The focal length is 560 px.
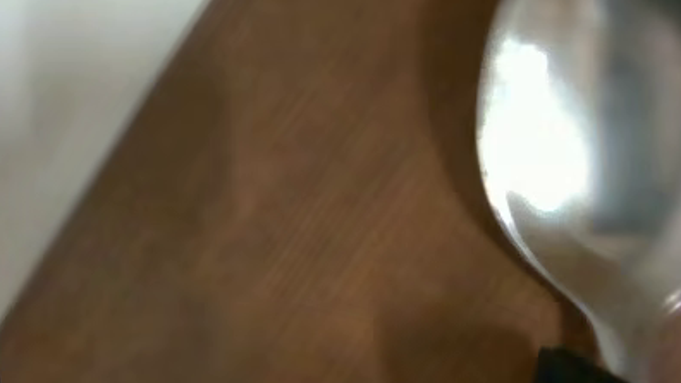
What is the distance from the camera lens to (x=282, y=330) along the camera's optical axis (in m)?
0.125

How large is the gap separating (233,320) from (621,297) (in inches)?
3.09

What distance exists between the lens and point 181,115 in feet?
0.477

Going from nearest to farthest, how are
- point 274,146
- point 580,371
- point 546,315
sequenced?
point 580,371 → point 546,315 → point 274,146

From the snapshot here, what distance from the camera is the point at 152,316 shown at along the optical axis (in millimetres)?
138

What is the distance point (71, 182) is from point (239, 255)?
0.189 feet

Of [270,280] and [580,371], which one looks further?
[270,280]

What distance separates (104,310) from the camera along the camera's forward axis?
5.66 inches

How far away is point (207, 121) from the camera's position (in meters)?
0.142

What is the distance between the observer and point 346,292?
0.400 ft

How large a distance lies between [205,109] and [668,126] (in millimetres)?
100

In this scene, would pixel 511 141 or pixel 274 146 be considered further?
pixel 274 146

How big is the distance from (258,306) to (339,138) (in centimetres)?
4.3

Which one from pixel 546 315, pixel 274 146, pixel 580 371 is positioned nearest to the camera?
pixel 580 371

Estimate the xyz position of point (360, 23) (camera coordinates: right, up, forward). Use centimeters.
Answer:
(0.4, 4.0, 13.2)

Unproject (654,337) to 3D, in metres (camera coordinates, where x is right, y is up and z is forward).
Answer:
(0.052, -0.024, 0.103)

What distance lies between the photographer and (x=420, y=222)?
0.391 ft

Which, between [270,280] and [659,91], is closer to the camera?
[659,91]

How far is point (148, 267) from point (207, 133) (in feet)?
0.125

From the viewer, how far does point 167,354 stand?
135mm

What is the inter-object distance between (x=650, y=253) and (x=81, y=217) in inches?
5.34

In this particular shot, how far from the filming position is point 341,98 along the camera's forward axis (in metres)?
0.130

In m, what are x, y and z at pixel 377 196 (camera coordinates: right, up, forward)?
(0.008, -0.001, 0.123)
